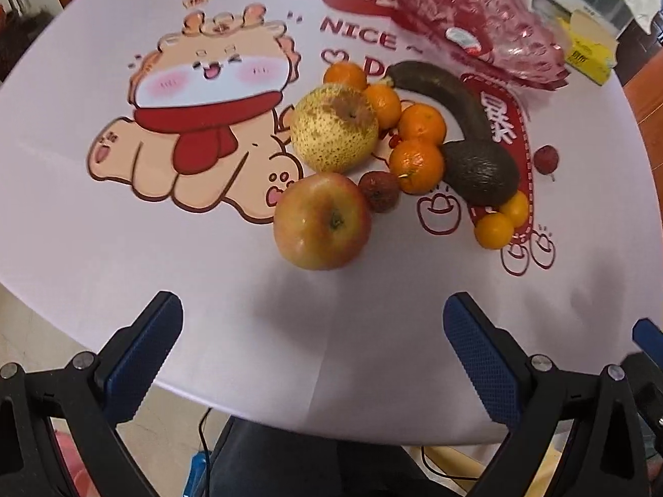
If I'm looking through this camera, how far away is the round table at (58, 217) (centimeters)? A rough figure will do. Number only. 22
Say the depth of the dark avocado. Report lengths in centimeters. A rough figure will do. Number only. 22
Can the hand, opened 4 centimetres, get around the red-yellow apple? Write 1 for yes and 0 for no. 0
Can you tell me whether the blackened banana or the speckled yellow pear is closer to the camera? speckled yellow pear
